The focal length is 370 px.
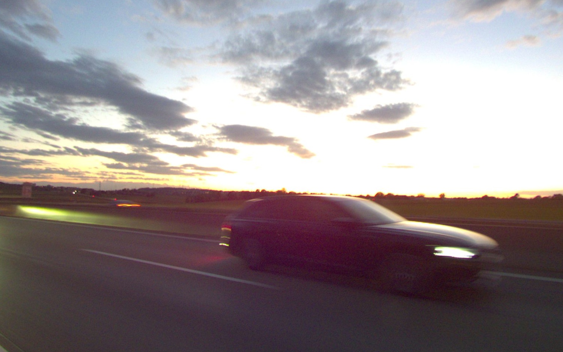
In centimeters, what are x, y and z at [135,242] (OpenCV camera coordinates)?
(-459, 204, 1135)

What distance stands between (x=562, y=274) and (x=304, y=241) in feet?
15.6

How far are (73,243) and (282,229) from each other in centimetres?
793

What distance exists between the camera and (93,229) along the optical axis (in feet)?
50.9

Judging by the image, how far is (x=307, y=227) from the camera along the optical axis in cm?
672

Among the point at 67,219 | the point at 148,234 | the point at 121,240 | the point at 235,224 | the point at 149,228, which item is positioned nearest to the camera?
the point at 235,224

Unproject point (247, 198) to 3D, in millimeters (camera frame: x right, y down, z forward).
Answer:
(-761, 479, 8291)

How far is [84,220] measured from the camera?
62.0ft

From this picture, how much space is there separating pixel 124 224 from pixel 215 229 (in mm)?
10527

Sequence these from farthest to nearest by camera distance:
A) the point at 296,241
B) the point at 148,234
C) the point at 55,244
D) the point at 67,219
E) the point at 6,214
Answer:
the point at 6,214, the point at 67,219, the point at 148,234, the point at 55,244, the point at 296,241

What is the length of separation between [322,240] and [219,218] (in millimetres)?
2464

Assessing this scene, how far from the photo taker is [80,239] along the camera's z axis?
12.1 metres

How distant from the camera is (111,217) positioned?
57.0ft

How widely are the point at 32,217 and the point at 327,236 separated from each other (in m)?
23.5

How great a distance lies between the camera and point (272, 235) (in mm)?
6932

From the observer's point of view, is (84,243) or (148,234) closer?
(84,243)

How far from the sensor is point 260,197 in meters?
8.84

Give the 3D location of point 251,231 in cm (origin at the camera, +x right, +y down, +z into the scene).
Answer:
(-60, 107, 729)

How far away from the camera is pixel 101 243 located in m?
11.0

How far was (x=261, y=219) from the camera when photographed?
7.28 metres

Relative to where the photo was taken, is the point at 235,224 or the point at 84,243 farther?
the point at 84,243

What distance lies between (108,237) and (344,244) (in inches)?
364

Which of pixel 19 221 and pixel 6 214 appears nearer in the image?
pixel 19 221
